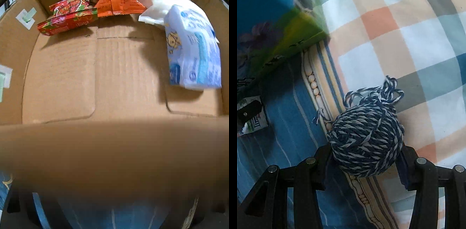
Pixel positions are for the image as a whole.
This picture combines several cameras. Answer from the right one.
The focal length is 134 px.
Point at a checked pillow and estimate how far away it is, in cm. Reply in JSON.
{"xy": [431, 50], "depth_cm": 11.6}
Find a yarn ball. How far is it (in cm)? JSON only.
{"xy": [366, 137], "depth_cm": 8.1}
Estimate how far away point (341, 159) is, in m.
0.08
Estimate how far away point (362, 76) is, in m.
0.13
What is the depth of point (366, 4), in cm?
11.8
